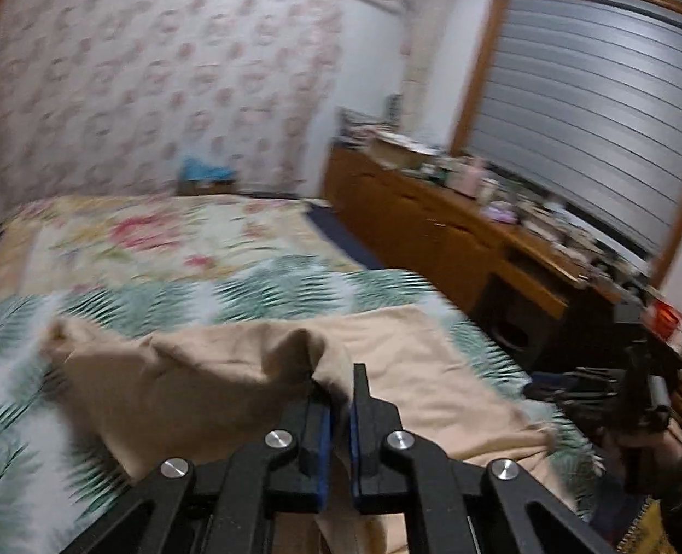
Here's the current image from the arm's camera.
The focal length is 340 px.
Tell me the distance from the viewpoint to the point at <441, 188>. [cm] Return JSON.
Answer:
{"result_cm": 175.8}
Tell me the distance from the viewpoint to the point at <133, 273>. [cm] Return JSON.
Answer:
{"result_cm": 79.4}
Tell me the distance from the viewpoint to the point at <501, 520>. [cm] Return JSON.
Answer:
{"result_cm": 5.0}
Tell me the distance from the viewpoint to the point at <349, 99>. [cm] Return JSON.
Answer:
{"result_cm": 218.5}
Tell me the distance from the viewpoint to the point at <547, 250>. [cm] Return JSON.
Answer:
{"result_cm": 131.8}
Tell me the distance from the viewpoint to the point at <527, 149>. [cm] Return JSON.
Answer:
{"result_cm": 159.9}
